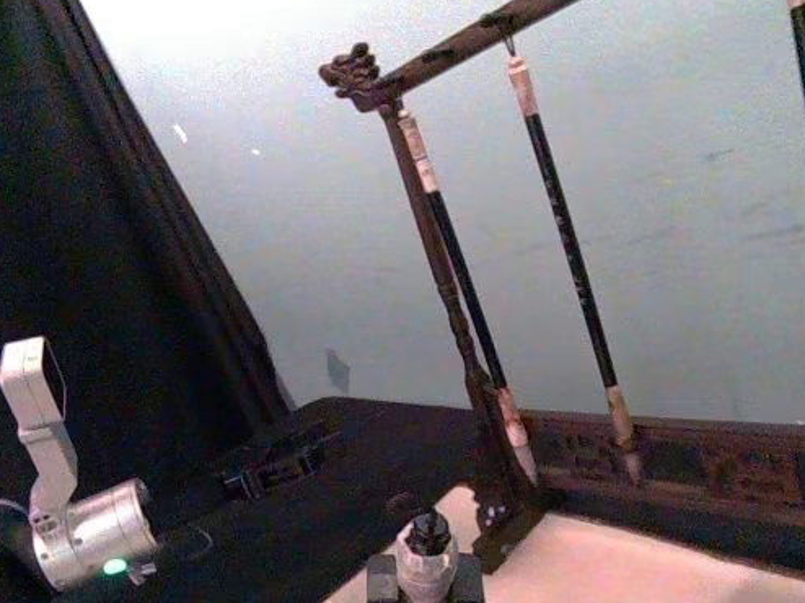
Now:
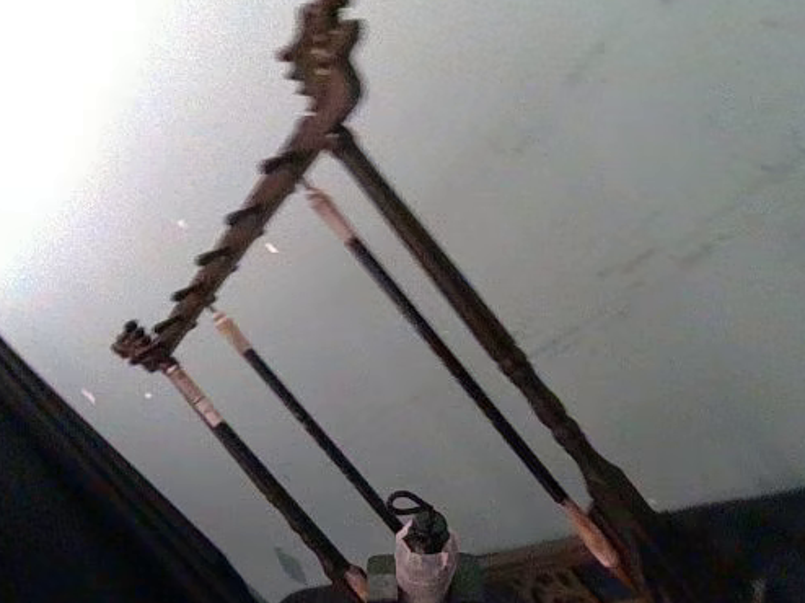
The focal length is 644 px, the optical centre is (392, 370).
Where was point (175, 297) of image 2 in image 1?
[477, 22]
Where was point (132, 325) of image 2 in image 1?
[362, 49]
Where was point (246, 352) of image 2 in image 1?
[530, 117]
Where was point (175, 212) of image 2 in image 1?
out of view
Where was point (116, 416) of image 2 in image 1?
[204, 165]
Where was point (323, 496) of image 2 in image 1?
[414, 313]
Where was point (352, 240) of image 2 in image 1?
[801, 7]
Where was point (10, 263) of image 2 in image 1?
out of view
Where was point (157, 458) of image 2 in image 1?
[233, 223]
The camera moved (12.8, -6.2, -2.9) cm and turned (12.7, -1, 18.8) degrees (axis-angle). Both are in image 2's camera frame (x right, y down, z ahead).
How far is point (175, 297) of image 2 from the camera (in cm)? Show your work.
Same point in image 1: (477, 22)
Lens distortion: small
Without the rotation = (477, 22) rotated by (-12.7, 1, -18.8) degrees = (396, 177)
Parallax in x = 396 − 175 = 221 px
Pixels from centre = 396 − 392 = 4 px
Depth = (focal length × move right − pixels from centre × move ahead) / parallax = (644 × 12.8 − 4 × (-2.9)) / 221 = (8243.2 − (-11.6)) / 221 = 8254.8 / 221 = 37.4 cm
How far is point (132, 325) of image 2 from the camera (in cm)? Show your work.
Same point in image 1: (362, 49)
Lens distortion: small
Without the rotation = (362, 49) rotated by (-12.7, 1, -18.8) degrees = (303, 232)
Parallax in x = 303 − 132 = 171 px
Pixels from centre = 303 − 392 = -89 px
Depth = (focal length × move right − pixels from centre × move ahead) / parallax = (644 × 12.8 − (-89) × (-2.9)) / 171 = (8243.2 − 258.1) / 171 = 7985.1 / 171 = 46.7 cm
